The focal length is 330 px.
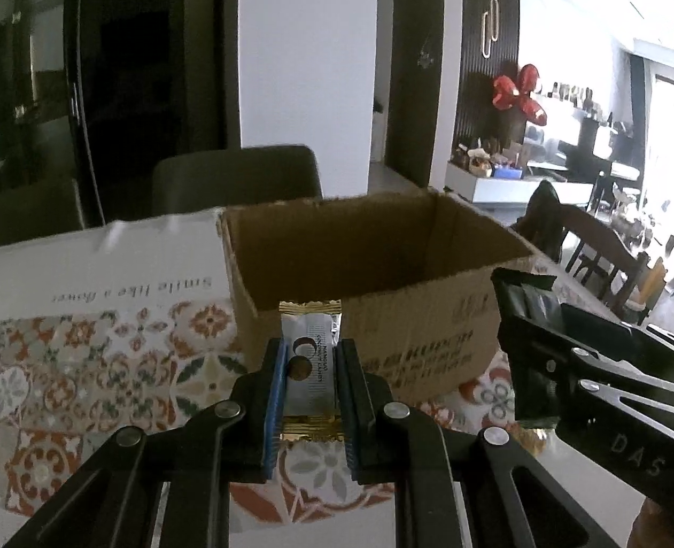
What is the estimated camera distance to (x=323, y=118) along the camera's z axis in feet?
4.297

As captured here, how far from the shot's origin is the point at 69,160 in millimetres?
1078

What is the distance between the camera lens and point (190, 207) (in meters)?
0.618

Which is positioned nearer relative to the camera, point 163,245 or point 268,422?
point 268,422

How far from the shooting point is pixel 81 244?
49.7 centimetres

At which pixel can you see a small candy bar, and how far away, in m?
(311, 367), 0.114 m

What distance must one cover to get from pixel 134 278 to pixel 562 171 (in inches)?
149.46

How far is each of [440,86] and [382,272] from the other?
2684mm

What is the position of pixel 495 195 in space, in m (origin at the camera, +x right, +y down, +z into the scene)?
(1.254, -0.598, 2.317)

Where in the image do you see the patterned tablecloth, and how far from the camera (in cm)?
(48, 372), 25.7 cm

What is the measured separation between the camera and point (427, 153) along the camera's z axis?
282.7 centimetres

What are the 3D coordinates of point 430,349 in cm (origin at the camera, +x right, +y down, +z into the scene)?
(6.9, 5.5, 23.1)

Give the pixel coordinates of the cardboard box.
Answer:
[369, 276]

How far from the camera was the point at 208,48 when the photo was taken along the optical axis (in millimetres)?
1068

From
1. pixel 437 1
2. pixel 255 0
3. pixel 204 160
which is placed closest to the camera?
pixel 204 160

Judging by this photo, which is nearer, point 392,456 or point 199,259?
point 392,456

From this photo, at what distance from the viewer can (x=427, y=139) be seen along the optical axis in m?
2.764

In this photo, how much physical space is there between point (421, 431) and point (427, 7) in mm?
3317

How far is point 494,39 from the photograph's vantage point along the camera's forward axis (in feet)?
6.187

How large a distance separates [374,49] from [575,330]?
145.7 centimetres
